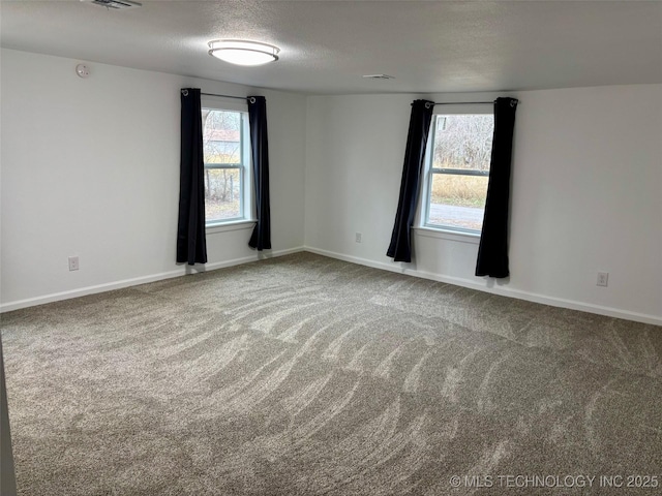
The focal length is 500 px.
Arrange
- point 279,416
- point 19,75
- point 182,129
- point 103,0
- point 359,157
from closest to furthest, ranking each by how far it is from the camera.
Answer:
point 103,0 → point 279,416 → point 19,75 → point 182,129 → point 359,157

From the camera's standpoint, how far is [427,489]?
2273 mm

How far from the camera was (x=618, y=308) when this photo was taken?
4.65m

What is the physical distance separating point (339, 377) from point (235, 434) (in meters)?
0.89

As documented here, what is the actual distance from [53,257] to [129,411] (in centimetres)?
225

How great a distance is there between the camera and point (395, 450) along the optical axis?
255 centimetres

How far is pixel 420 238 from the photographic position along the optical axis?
5.84m

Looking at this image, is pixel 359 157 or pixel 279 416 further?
pixel 359 157

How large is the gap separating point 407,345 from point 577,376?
47.1 inches

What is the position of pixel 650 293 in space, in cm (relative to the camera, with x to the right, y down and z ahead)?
(285, 41, 448)

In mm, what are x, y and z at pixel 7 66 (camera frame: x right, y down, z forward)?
(-2536, -1424, 3934)

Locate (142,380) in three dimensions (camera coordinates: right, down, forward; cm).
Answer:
(-119, 84, 317)

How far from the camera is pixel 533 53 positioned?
9.82 feet

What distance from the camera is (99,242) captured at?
475 centimetres

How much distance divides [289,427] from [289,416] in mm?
104

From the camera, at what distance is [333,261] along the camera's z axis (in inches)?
254

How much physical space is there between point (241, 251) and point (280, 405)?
3443mm

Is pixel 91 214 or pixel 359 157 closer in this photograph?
pixel 91 214

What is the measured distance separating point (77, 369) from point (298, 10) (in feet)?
8.60

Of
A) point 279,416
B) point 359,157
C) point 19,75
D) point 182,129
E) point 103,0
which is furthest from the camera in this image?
point 359,157

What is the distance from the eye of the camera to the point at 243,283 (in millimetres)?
5312

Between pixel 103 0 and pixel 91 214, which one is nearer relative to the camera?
pixel 103 0

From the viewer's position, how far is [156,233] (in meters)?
5.21
